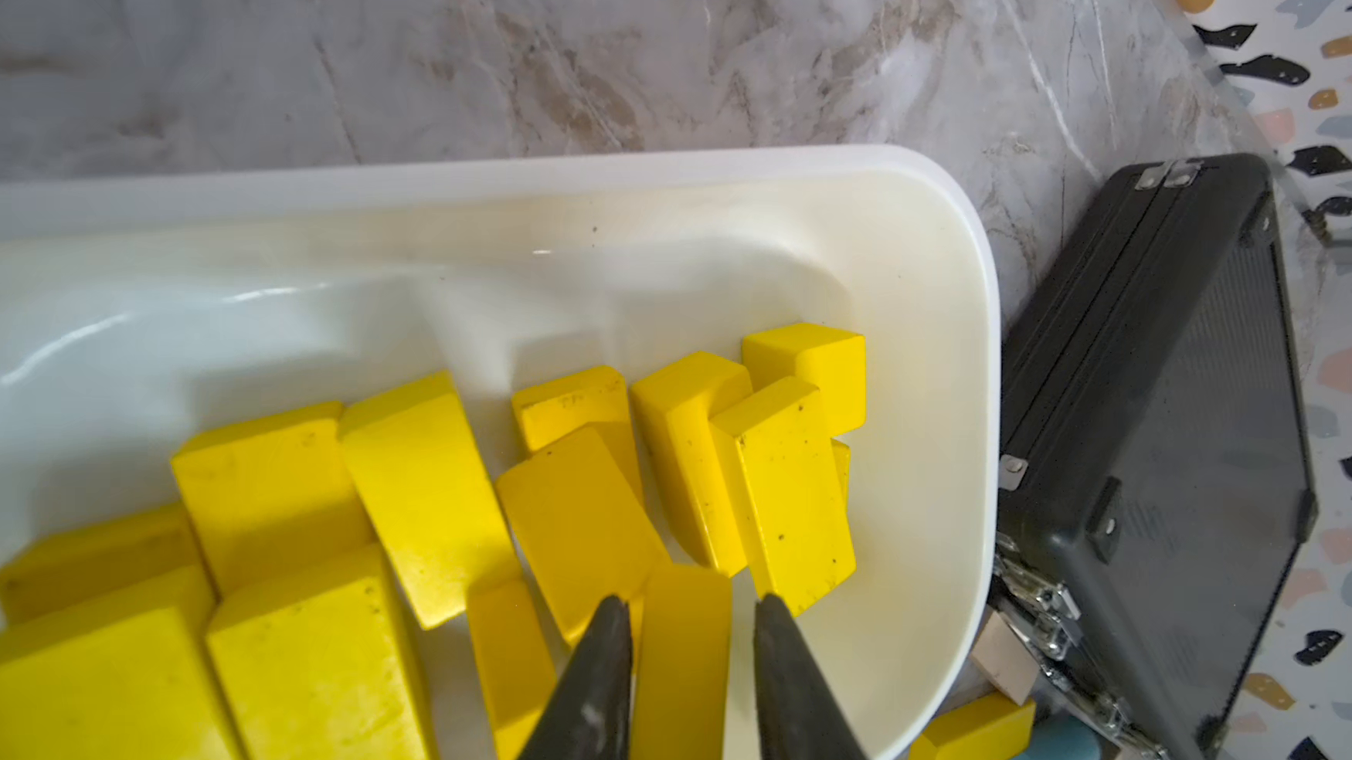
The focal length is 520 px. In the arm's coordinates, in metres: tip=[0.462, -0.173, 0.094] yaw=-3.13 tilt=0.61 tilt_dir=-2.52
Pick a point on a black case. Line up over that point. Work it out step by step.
Black case: pixel (1154, 499)
Spot straight below the gripper: (626, 536)
Gap right in the picture: about 0.225 m
Gap up in the picture: about -0.034 m, ignoring height (the point only appears above the landing spot because of the viewpoint)
Picture right, in the arm's axes = (cos(yaw), sin(yaw)) = (cos(-3.13), sin(-3.13)) = (-1.000, -0.012)
Picture up, in the arm's axes = (-sin(yaw), cos(yaw)) = (0.012, -1.000)
Move = gap right * picture right + gap up * picture up = 0.225 * (-1.000, -0.012) + (-0.034) * (0.012, -1.000) = (-0.225, 0.031) m
New position = tip + move = (0.462, -0.173) + (-0.225, 0.031) = (0.237, -0.142) m
Distance to move = sqrt((-0.225)^2 + 0.031^2) = 0.227 m
Already lined up (within 0.02 m)? 0.227 >= 0.02, so no
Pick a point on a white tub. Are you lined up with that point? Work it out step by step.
White tub: pixel (175, 306)
Spot straight below the gripper: (626, 536)
Gap right in the picture: about -0.082 m
Gap up in the picture: about 0.054 m
Picture right, in the arm's axes = (cos(yaw), sin(yaw)) = (cos(-3.13), sin(-3.13)) = (-1.000, -0.012)
Picture up, in the arm's axes = (-sin(yaw), cos(yaw)) = (0.012, -1.000)
Move = gap right * picture right + gap up * picture up = -0.082 * (-1.000, -0.012) + 0.054 * (0.012, -1.000) = (0.083, -0.053) m
New position = tip + move = (0.462, -0.173) + (0.083, -0.053) = (0.545, -0.226) m
Distance to move = sqrt(0.083^2 + (-0.053)^2) = 0.098 m
Lined up (within 0.02 m)? 0.098 >= 0.02, so no
